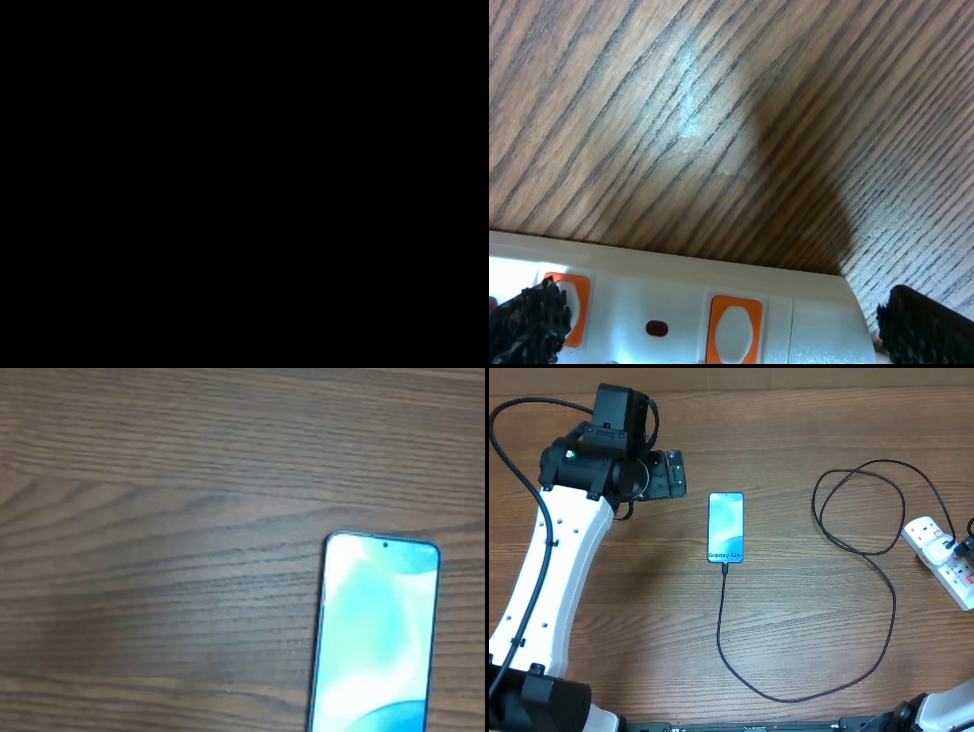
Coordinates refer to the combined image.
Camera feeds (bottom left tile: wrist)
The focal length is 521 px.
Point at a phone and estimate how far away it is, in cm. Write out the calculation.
Position in the image: (377, 657)
Opposite edges: (316, 655), (430, 665)
Apparent size = √((430 - 316)² + (665 - 655)²) = 114 px
True size ≈ 7.4 cm
Depth = focal length × true size / apparent size = 521 × 7.4 / 114 = 33.8 cm
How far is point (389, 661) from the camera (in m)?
0.328
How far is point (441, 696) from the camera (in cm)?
33.9
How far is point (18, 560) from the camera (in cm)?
31.9
